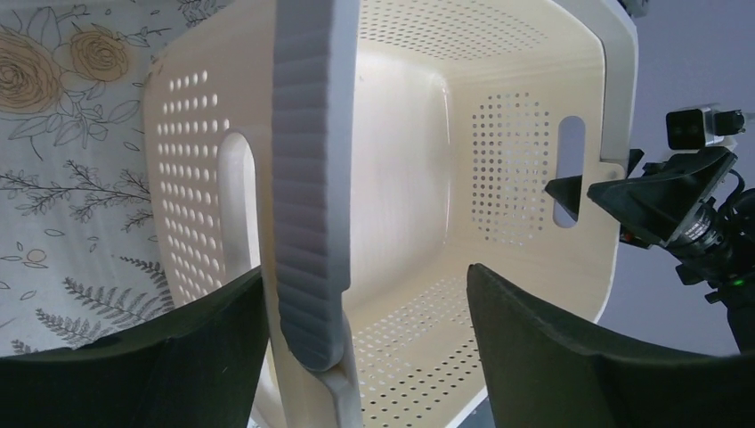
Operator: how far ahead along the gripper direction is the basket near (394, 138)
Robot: 24.0cm ahead.
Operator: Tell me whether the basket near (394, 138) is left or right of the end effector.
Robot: I'm going with right.
